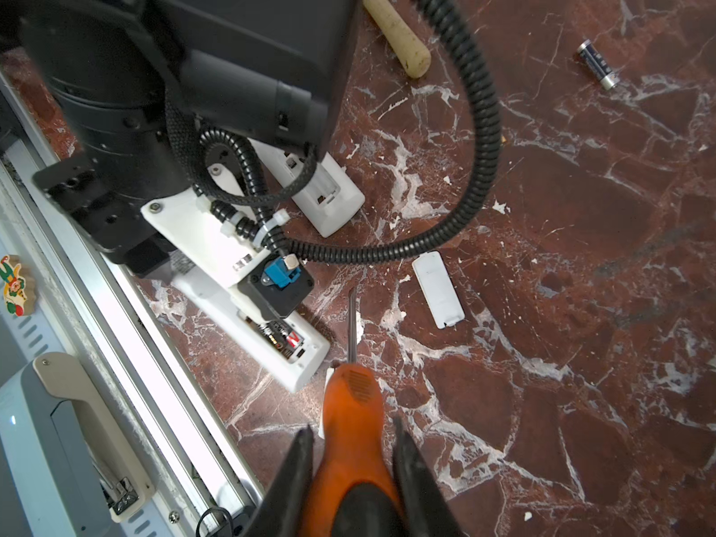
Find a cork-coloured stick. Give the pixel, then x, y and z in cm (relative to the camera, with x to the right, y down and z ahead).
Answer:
(400, 37), at (3.6, -18.4, 26.0)

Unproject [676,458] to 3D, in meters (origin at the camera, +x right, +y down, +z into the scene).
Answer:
(0.255, 0.143, 0.250)

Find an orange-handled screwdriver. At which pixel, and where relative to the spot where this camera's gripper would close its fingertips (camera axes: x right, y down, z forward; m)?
(351, 399), offset (0.002, -0.014, -0.001)

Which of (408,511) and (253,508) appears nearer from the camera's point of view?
(408,511)

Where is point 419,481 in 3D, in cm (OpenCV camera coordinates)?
(1.4, 4.6, 6.9)

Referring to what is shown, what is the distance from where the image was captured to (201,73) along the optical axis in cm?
9.9

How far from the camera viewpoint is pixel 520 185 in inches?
10.52

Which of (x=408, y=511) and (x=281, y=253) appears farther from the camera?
(x=281, y=253)

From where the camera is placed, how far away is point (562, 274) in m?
0.26

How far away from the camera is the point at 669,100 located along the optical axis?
262 millimetres

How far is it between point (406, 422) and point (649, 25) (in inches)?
14.91

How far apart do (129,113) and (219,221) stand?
54 millimetres

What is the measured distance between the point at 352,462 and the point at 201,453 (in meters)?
0.28

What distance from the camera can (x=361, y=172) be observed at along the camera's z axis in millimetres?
277

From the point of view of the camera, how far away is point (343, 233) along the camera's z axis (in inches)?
10.86

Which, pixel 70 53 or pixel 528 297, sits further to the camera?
pixel 528 297

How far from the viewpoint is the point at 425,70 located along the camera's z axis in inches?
10.44

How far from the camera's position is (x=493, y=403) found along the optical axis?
0.26m

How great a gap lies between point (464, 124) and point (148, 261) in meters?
0.27
